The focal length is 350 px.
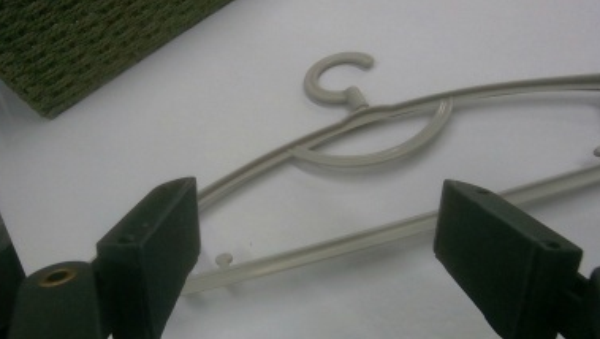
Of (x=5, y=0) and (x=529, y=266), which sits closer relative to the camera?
(x=529, y=266)

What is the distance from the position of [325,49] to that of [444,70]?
109mm

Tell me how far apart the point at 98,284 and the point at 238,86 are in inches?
10.87

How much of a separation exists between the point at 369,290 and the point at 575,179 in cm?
13.9

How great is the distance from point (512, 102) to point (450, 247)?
20.9cm

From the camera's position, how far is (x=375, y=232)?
8.22 inches

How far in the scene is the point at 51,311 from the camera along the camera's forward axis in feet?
0.178

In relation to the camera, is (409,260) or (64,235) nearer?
(409,260)

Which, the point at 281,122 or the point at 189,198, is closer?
the point at 189,198

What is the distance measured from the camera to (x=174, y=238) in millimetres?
81

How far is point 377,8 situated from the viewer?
356 millimetres

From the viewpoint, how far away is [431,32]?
31.9cm

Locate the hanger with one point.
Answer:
[379, 135]

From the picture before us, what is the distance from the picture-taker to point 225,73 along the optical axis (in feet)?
1.108

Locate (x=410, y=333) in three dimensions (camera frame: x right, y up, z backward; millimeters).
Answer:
(56, -84, -176)

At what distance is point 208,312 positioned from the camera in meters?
0.200

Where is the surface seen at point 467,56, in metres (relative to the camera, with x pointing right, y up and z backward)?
(0.139, 0.094, -0.291)

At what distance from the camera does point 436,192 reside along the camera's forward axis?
0.222 m
